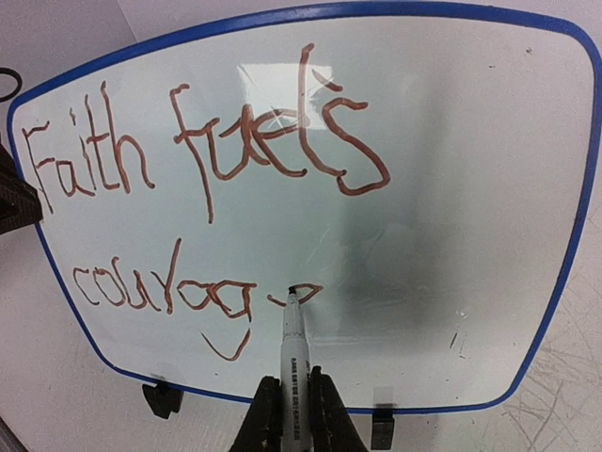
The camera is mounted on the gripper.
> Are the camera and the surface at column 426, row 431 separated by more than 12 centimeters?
Yes.
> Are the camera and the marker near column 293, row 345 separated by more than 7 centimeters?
Yes.
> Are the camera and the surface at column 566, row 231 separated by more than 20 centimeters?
No.
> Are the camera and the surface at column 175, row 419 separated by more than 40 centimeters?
No.
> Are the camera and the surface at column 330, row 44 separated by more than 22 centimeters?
No.
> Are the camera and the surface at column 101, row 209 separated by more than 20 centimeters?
No.
